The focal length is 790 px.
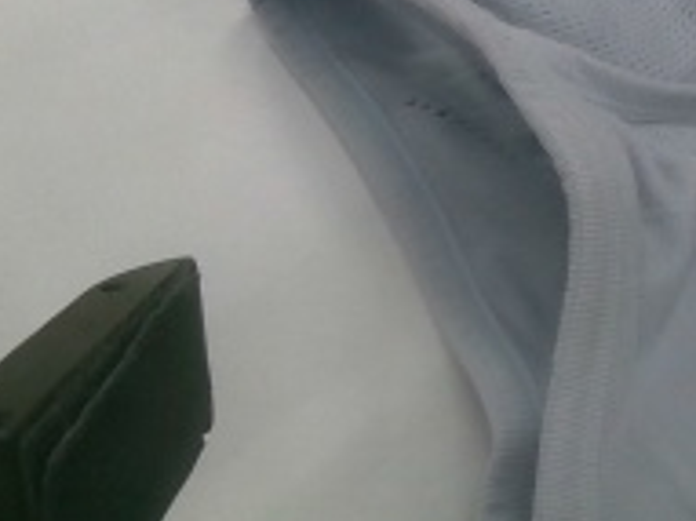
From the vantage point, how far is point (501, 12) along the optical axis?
24.1cm

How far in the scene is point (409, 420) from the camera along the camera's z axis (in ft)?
0.609

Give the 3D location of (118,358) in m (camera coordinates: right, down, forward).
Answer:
(-0.022, 0.009, 0.080)

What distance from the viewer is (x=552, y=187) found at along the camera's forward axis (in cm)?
21.2

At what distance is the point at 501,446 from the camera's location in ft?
0.605

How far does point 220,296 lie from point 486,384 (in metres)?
0.068

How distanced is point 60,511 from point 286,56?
0.580 feet

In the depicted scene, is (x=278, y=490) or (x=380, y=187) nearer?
(x=278, y=490)

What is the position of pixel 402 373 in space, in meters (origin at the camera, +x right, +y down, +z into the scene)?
(0.014, 0.027, 0.191)

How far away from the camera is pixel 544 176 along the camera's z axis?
213 millimetres

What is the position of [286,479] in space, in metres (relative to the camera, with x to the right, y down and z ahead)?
(-0.013, 0.048, 0.178)

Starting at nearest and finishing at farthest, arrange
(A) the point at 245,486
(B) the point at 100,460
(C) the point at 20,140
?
(B) the point at 100,460, (A) the point at 245,486, (C) the point at 20,140

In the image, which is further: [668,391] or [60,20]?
[60,20]

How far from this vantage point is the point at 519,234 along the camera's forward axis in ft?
0.685

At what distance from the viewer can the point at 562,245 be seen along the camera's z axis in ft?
0.682

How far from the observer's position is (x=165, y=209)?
204 millimetres

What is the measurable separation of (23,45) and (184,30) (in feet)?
0.135

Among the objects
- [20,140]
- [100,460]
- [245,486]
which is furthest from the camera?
[20,140]

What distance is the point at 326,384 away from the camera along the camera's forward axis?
0.188 m

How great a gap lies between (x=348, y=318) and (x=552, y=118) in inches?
2.73

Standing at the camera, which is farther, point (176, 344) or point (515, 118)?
point (515, 118)

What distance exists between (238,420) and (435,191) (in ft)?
0.258

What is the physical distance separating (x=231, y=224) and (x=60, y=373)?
13.1cm
